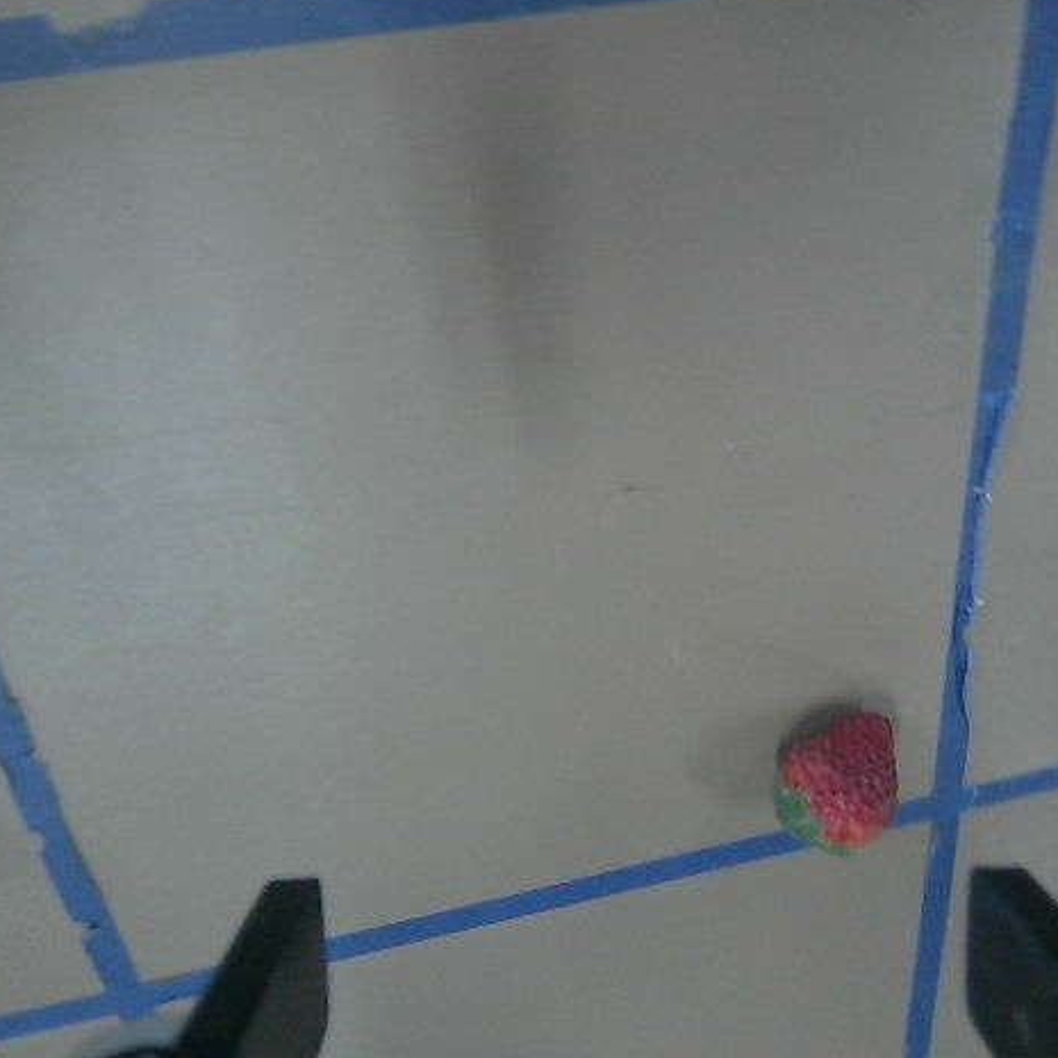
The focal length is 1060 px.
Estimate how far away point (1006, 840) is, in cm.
33.6
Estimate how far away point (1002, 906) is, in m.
0.13
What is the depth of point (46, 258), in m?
0.20
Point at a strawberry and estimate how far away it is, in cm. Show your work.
Position in the image: (836, 786)
Edges: (835, 724), (835, 852)
Size in pixels = 852 - 724 = 128 px
Real size ~ 3.3 cm
Depth = focal length * real size / size in pixels = 1060 * 3.3 / 128 = 27.3 cm
